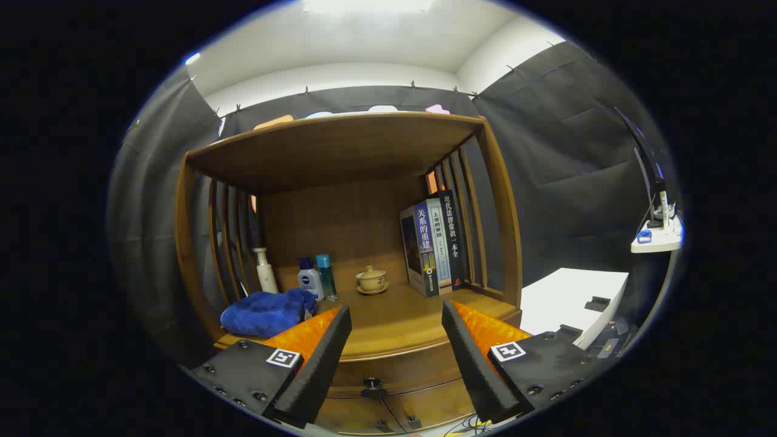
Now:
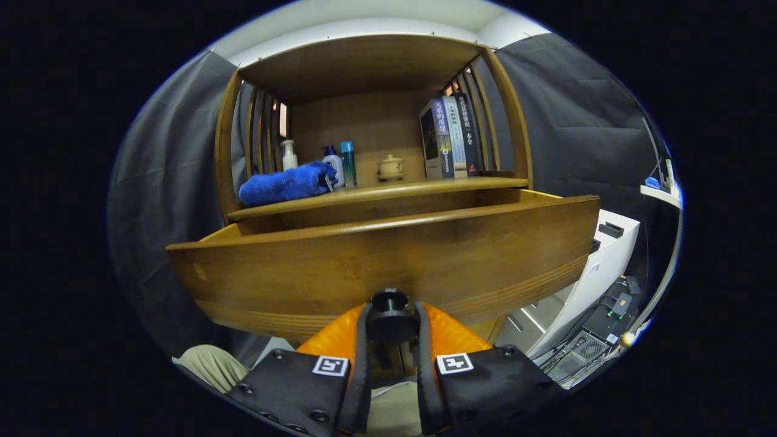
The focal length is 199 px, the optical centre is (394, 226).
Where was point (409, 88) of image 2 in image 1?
[387, 178]
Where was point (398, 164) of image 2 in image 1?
[380, 279]
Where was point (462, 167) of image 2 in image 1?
[447, 284]
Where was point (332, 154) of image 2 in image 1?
[309, 268]
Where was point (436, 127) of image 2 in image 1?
[418, 241]
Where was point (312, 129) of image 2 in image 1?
[285, 227]
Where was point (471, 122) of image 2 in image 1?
[457, 228]
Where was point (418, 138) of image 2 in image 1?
[399, 241]
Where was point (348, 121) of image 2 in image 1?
[322, 220]
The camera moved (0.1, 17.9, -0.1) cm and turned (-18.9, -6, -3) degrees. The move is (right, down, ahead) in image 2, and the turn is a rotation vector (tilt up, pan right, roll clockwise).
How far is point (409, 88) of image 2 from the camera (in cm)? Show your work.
Match in image 1: (387, 178)
Lens distortion: too large to triangulate
Depth ≈ 51.8 cm
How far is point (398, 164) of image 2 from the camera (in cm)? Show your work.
Match in image 1: (380, 279)
Lens distortion: too large to triangulate
Depth ≈ 53.0 cm
